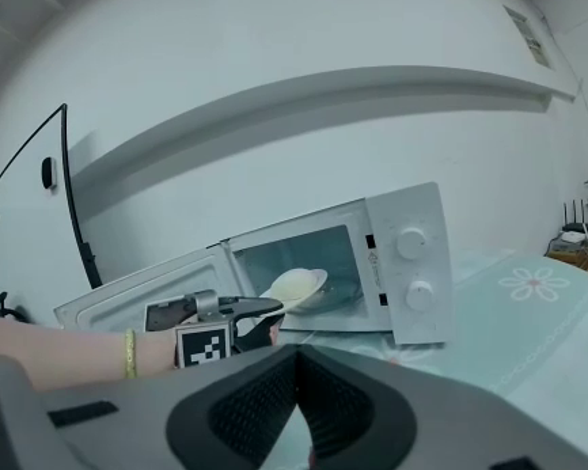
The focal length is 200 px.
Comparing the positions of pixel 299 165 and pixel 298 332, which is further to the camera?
pixel 299 165

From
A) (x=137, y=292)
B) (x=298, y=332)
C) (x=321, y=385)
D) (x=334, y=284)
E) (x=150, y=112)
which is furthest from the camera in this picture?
(x=150, y=112)

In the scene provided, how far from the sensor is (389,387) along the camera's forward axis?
5.9 cm

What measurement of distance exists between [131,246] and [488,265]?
4.393 ft

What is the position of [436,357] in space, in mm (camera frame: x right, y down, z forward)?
(217, 186, 245)

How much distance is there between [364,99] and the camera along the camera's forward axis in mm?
813

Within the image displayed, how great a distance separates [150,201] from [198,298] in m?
0.808

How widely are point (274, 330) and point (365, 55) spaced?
0.973m

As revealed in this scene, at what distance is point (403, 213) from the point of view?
246mm

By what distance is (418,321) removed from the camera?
266mm

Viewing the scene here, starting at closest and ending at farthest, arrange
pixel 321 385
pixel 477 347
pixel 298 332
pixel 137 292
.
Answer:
pixel 321 385, pixel 477 347, pixel 137 292, pixel 298 332

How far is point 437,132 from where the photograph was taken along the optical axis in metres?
0.836

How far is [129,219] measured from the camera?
0.812 meters

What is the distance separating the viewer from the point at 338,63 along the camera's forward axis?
2.102 ft

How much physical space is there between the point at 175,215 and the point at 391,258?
2.829 feet

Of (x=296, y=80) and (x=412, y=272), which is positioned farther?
(x=296, y=80)

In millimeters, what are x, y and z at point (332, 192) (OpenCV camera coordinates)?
(159, -180, 844)

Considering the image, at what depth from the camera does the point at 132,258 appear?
0.828 metres

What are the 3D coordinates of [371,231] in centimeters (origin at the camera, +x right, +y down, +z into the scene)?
(11.9, -0.6, 30.6)

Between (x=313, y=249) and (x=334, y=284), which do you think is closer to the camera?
(x=334, y=284)

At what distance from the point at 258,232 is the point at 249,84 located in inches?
22.86

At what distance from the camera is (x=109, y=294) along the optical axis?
27.1cm

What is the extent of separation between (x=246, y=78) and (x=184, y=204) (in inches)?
22.00
